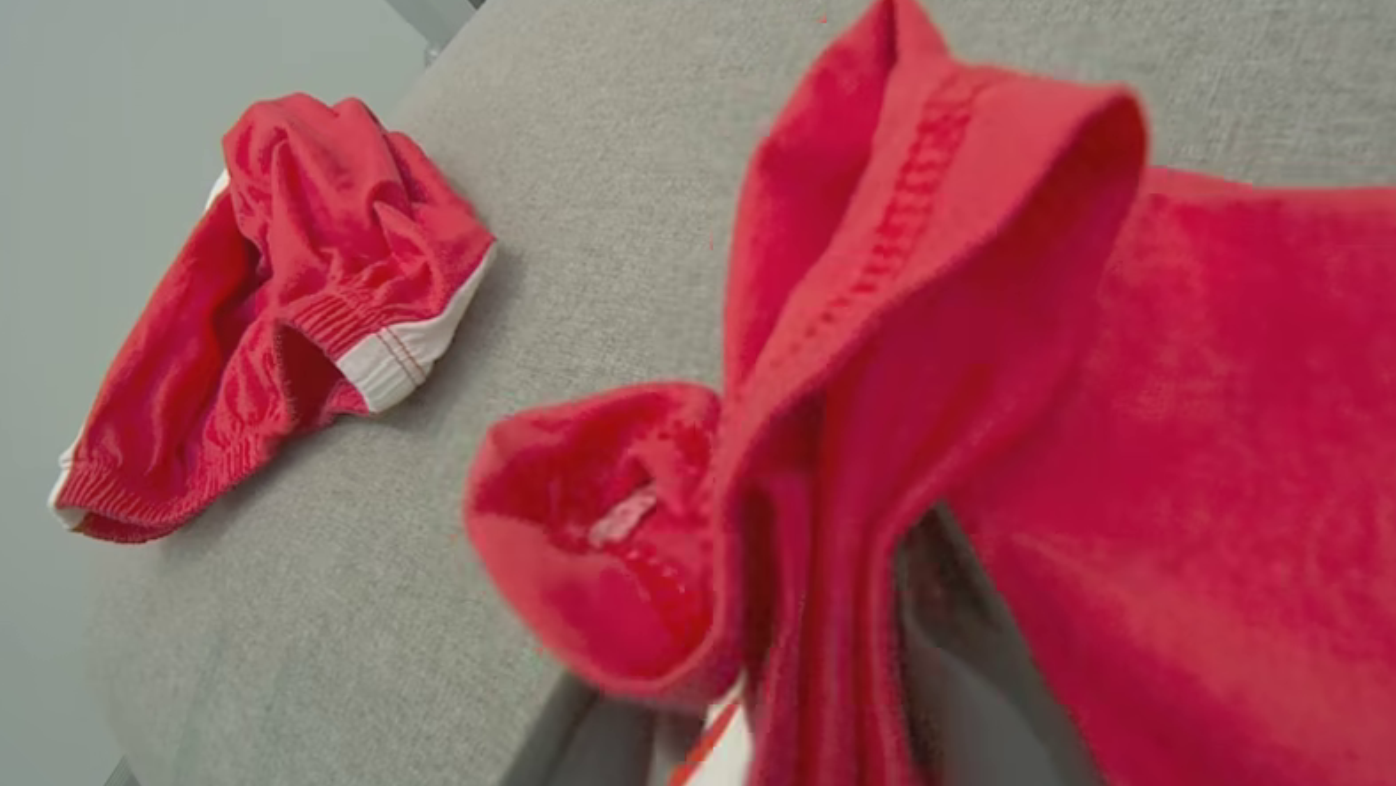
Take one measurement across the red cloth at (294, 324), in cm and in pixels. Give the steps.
Actual size ≈ 14.6 cm
Opposite edges: (203, 508), (390, 133)
Size in the image = √((390 - 203)² + (508 - 133)²) = 419 px
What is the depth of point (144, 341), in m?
0.317
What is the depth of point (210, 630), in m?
0.289
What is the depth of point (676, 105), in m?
0.272
